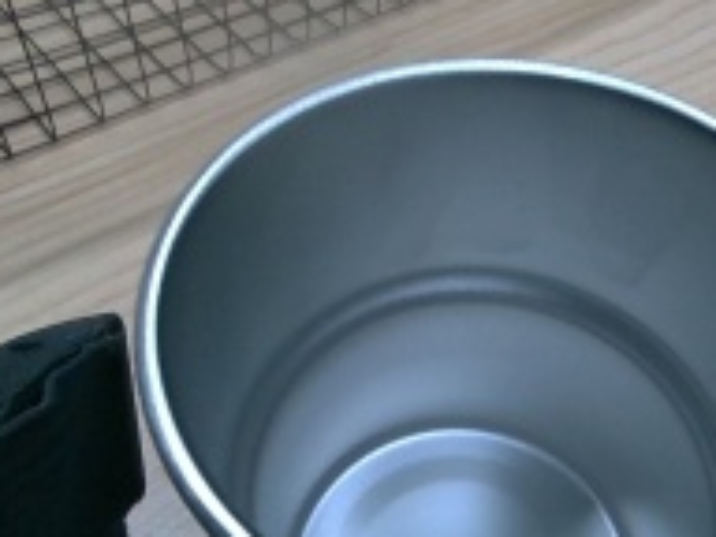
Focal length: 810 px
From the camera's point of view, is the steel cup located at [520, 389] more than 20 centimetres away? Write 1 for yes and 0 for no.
0
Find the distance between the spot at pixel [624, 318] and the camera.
11.9 centimetres
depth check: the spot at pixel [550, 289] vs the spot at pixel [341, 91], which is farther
the spot at pixel [550, 289]
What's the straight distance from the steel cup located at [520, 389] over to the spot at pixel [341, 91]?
6.2 centimetres
